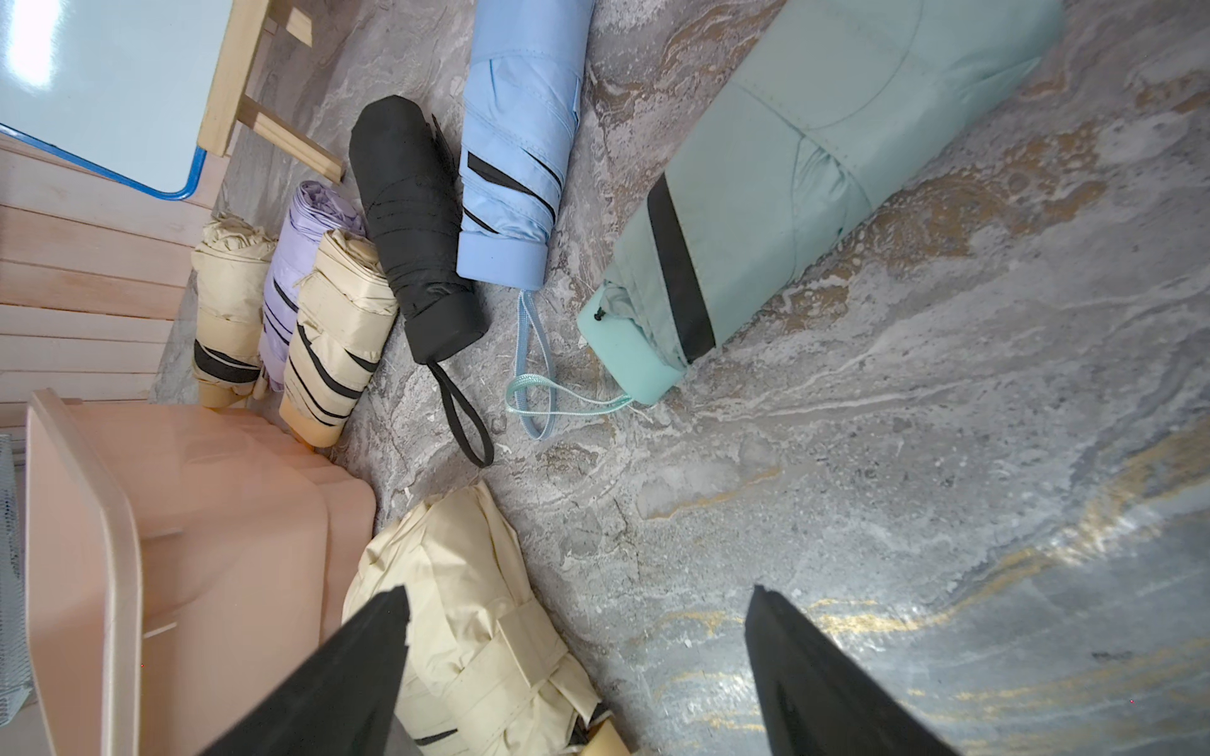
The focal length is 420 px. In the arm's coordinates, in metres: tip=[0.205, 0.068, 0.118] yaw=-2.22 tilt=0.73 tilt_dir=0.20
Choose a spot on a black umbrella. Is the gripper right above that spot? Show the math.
Black umbrella: pixel (401, 161)
Where the gripper would land: (722, 496)
Gap right in the image ~ -0.183 m
Gap up in the image ~ 0.168 m
Image right, in the arm's axes = (cos(yaw), sin(yaw)) = (cos(-2.22), sin(-2.22)) = (-0.605, -0.797)
Image up, in the arm's axes = (-sin(yaw), cos(yaw)) = (0.797, -0.605)
Move = gap right * image right + gap up * image up = -0.183 * (-0.605, -0.797) + 0.168 * (0.797, -0.605) = (0.245, 0.044) m
Goal = tip + move = (0.205, 0.068) + (0.245, 0.044) = (0.450, 0.112) m
Distance to move = sqrt(0.245**2 + 0.044**2) = 0.249 m
Lined up (within 0.02 m)? 0.249 >= 0.02, so no
